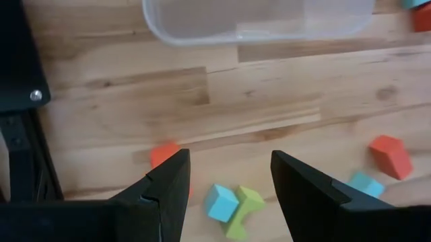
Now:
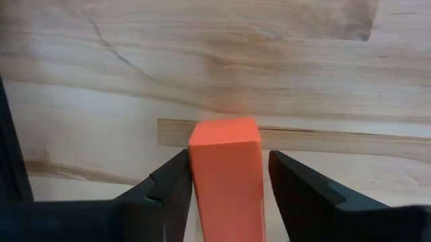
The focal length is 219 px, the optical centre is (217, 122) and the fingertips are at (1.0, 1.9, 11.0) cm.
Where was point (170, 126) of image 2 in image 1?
[138, 154]
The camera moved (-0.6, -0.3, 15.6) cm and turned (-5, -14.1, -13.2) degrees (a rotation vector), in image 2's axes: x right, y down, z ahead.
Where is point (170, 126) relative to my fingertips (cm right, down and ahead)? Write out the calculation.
Same point in image 1: (138, 154)
Lens distortion: small
Without the rotation = (138, 154) rotated by (5, 14.1, 13.2) degrees = (192, 122)
Parallax in x = 192 - 170 = 22 px
Pixels from centre = 192 - 217 = -25 px
Depth = (focal length * move right - pixels from centre * move ahead) / parallax = (219 * (-0.6) - (-25) * 15.6) / 22 = (-131.4 - (-390)) / 22 = 258.6 / 22 = 11.8 cm
Right of the camera = (x - centre x) * depth / focal length = (170 - 217) * 11.8 / 219 = -2.5 cm
Down from the camera = (y - centre y) * depth / focal length = (126 - 122) * 11.8 / 219 = 0.2 cm
Offset = (right, down, depth) - fingertips = (-2.5, 0.2, 11.8) - (1.0, 1.9, 11.0) = (-3.5, -1.7, 0.8) cm
Between the fingers? maybe
